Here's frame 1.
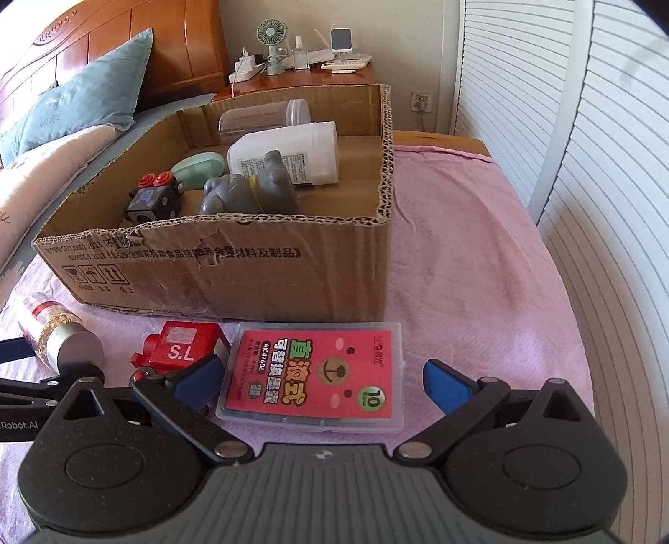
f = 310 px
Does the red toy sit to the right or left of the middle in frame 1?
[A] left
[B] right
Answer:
A
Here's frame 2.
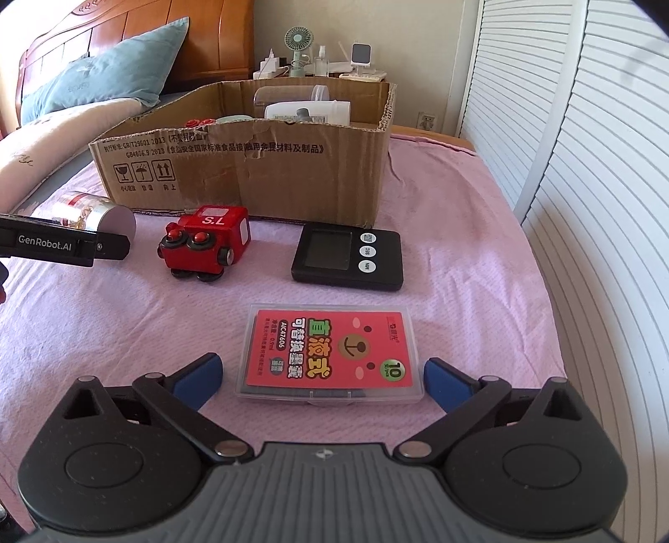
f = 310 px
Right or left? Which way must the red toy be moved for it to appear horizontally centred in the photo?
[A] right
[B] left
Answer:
A
